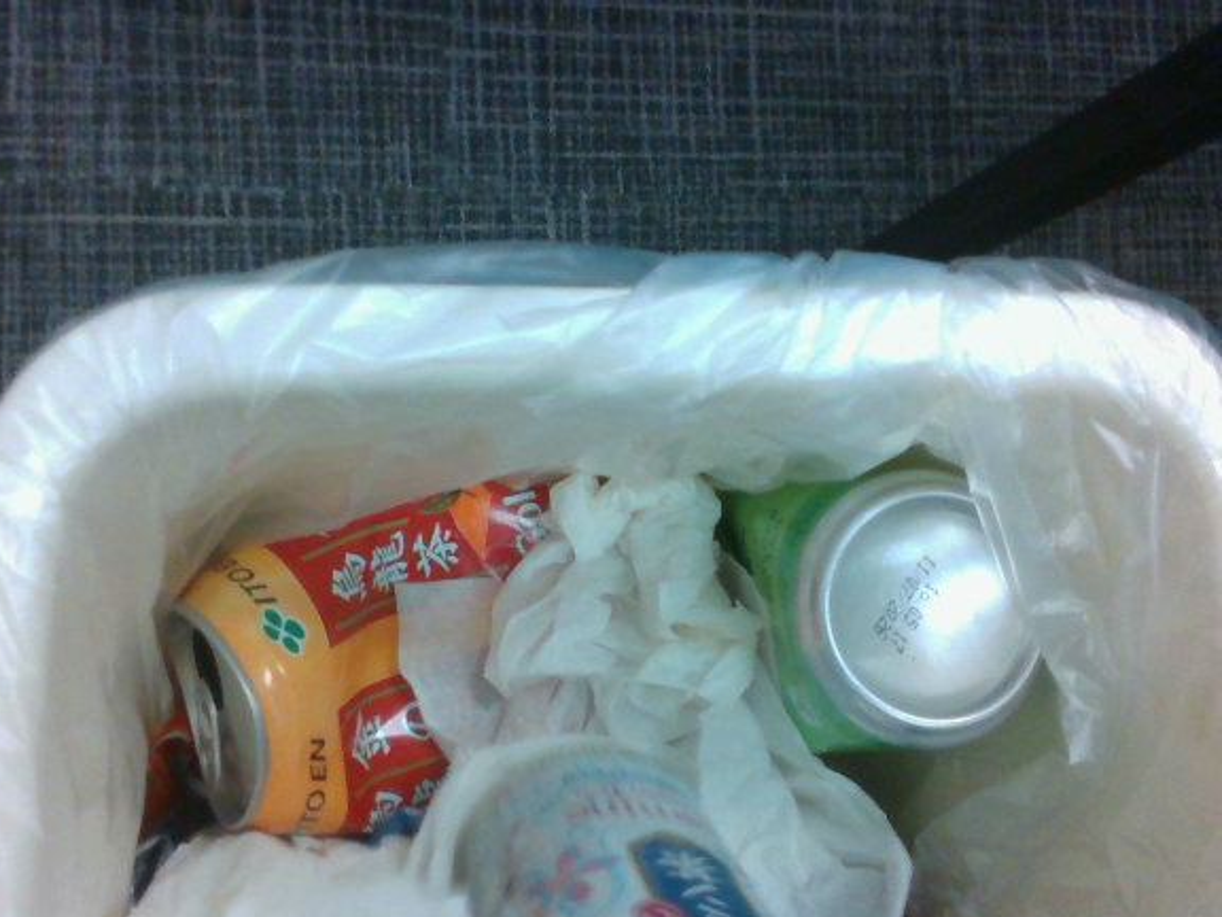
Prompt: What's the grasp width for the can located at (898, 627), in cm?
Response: Around 6.0 centimetres, I'd say.

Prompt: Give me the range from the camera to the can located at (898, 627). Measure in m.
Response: Its depth is about 0.291 metres.

